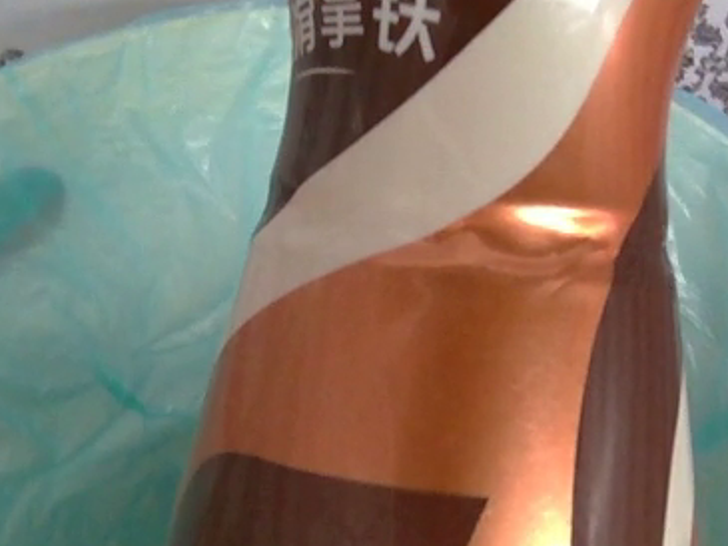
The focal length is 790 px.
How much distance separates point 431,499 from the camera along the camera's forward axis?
0.196 feet

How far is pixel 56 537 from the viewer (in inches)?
11.54

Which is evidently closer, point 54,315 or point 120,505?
point 54,315

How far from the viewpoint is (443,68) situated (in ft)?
0.224

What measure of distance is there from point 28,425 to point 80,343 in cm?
3.2

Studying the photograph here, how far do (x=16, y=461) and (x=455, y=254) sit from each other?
0.781ft

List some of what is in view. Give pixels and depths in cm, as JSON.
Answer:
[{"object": "brown bottle", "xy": [449, 357], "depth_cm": 6.3}]

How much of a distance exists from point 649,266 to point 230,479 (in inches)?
1.61

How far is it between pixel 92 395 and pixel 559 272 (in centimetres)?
26.0

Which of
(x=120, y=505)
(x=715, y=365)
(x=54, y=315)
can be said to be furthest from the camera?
(x=120, y=505)

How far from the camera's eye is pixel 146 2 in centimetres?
30.8

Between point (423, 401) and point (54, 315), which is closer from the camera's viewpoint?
point (423, 401)

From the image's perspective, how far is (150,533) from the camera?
0.352 meters

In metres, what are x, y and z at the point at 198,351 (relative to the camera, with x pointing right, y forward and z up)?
(-0.066, 0.317, -0.032)

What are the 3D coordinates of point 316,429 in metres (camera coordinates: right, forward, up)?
(-0.004, 0.064, -0.013)

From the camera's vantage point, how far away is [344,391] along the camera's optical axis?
64mm

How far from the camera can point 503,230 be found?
6.6 centimetres

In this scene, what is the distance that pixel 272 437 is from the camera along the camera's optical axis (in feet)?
0.213
